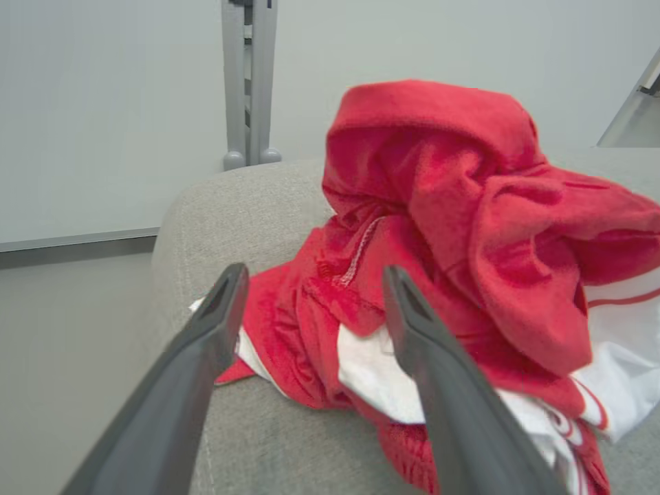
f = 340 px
Camera-wise, the seat @ (247, 199) or the spot at (135, 326), which is closer? Answer in JSON.

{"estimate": "seat @ (247, 199)"}

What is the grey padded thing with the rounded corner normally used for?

It is normally used for sitting on.

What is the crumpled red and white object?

A piece of clothing

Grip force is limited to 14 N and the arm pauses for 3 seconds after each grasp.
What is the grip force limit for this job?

14 N

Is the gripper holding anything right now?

No, its two fingers are open and don't appear to be gripping anything.

What's the distance from my viewpoint to the spot at (562, 389) in m? Roughly is fine. Answer in JSON.

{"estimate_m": 0.12}

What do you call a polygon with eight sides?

A polygon with eight sides is called an octagon.

